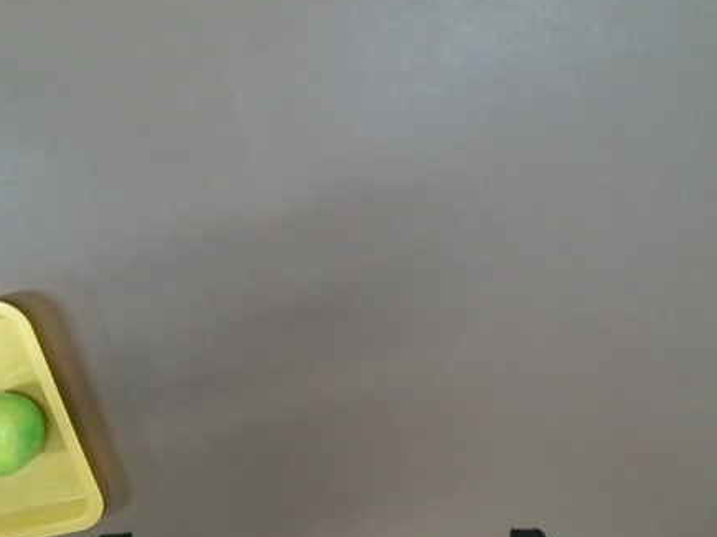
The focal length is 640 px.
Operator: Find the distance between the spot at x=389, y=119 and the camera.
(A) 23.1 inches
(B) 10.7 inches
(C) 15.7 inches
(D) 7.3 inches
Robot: A
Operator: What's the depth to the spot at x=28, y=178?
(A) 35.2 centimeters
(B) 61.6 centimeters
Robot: B
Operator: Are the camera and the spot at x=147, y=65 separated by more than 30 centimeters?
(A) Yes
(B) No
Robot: A
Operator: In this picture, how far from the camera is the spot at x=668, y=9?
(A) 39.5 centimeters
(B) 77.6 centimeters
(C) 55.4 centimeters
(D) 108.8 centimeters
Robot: C
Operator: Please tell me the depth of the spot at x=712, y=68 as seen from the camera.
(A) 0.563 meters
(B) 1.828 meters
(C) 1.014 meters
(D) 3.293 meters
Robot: A
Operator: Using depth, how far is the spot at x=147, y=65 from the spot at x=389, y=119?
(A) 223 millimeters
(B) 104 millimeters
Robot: A
